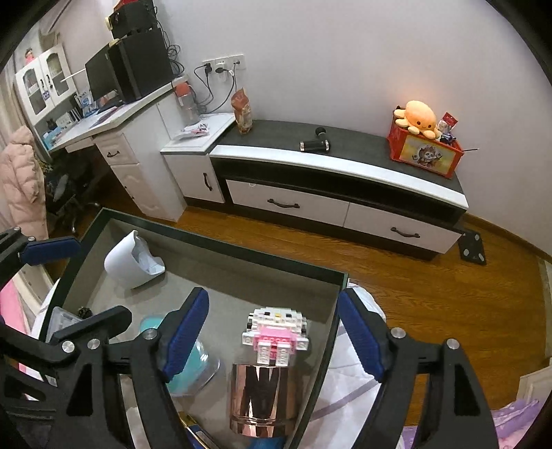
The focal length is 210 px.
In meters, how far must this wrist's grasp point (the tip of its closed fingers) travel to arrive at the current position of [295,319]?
0.029

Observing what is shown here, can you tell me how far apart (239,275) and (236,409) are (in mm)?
115

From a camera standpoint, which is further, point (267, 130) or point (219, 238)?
point (219, 238)

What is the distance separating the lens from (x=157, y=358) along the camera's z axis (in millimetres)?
62

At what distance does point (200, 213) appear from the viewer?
4.022 feet

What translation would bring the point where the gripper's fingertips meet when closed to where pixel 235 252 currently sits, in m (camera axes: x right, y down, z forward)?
(-0.029, -0.024, 0.035)

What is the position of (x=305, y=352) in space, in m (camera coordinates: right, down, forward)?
(0.027, 0.094, 0.152)

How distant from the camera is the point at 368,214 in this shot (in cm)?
84.4

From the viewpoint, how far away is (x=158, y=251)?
0.702ft

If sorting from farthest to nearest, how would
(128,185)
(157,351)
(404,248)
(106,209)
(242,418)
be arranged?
(128,185)
(404,248)
(106,209)
(242,418)
(157,351)

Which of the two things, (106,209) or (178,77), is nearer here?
(106,209)

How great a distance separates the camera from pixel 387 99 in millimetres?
721

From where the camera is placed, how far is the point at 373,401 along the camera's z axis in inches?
4.74

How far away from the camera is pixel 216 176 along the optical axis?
0.978m

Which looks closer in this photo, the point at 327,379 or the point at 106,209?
the point at 327,379

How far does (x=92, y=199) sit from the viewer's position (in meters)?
1.439

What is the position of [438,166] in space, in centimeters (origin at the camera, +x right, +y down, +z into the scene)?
(72.0, -30.3, 67.7)

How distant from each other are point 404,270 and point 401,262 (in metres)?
0.047

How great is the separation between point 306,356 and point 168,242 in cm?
16.4

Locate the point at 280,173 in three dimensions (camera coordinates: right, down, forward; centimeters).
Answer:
(3.4, -26.6, 87.7)

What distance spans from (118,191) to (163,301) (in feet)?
6.197

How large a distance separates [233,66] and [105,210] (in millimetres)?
1017

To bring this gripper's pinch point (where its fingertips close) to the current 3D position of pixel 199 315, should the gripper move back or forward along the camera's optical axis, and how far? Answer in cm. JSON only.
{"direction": "back", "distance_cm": 2.9}

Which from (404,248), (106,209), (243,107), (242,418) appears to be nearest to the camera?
(242,418)

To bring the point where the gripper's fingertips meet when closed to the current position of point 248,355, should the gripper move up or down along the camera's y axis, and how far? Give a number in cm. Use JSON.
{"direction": "down", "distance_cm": 6.2}

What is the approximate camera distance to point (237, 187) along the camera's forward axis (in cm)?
99.7

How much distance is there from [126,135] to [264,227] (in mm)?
836
